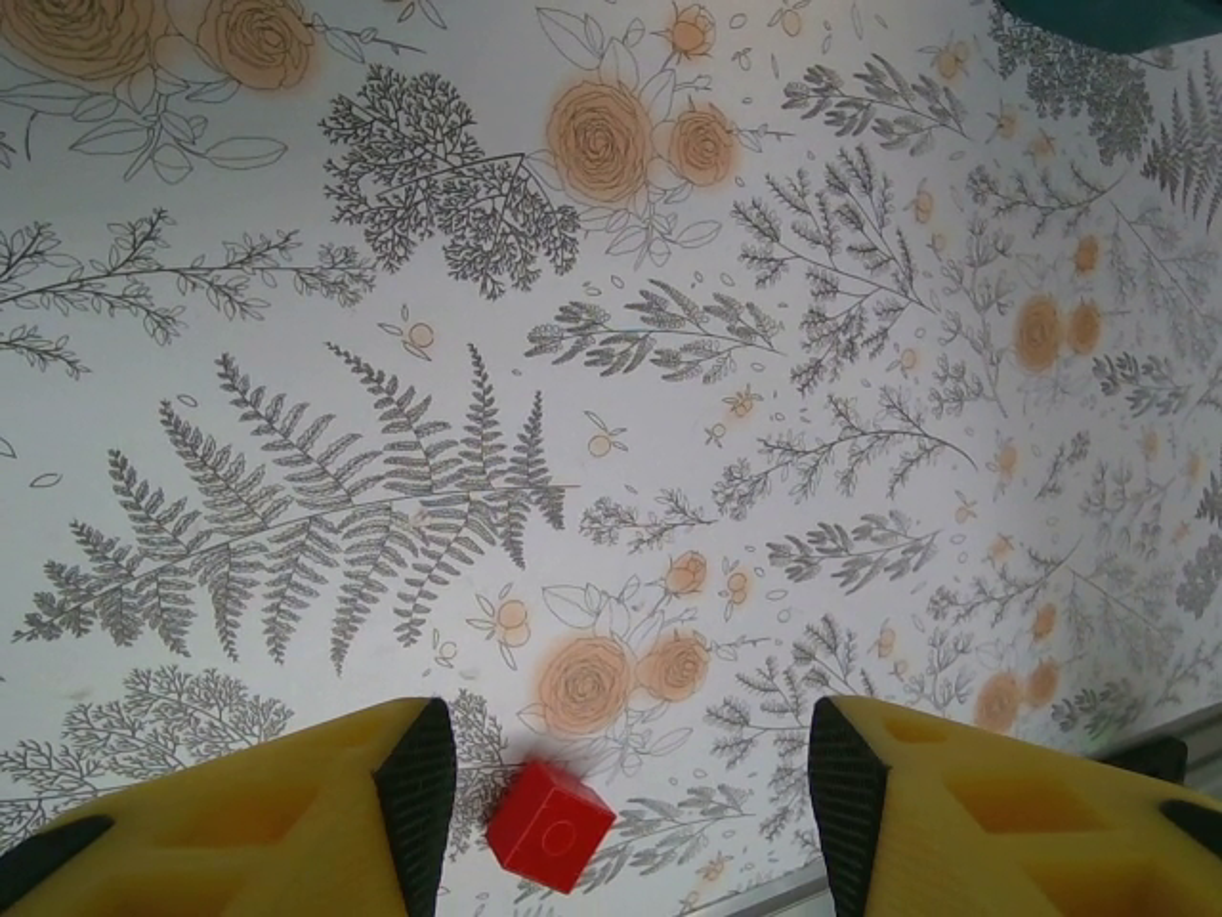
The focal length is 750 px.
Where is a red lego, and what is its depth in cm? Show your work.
Pixel: (548, 826)
Edge pixels: (503, 800), (593, 855)
Size in the image = √((593 - 503)² + (855 - 800)²) = 105 px
Actual size ≈ 3.7 cm
Distance = focal length · actual size / size in the image = 750 · 3.7 / 105 = 26.4 cm
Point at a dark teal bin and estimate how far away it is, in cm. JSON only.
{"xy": [1148, 29], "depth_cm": 32.8}
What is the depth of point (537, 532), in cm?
26.0
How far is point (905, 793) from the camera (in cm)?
6.6
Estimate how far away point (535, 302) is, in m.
0.249
